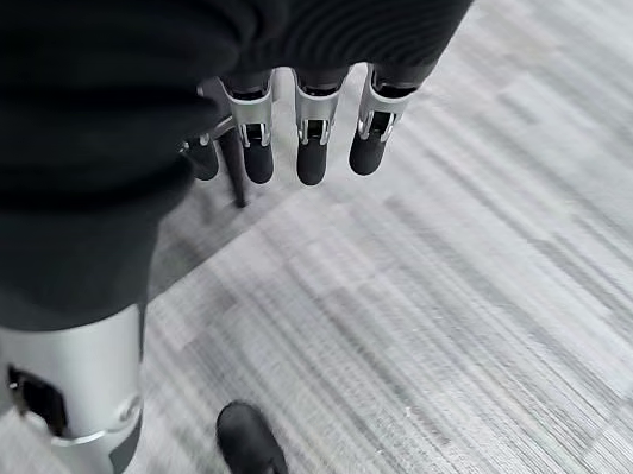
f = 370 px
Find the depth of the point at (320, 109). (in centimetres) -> Approximately 15.9 centimetres
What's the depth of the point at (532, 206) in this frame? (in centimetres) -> Approximately 67.6 centimetres
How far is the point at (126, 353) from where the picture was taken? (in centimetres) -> Approximately 7.0 centimetres
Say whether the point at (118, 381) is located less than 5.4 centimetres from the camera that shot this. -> No
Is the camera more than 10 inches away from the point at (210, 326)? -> Yes
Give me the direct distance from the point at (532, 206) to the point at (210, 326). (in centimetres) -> Approximately 56.6 centimetres
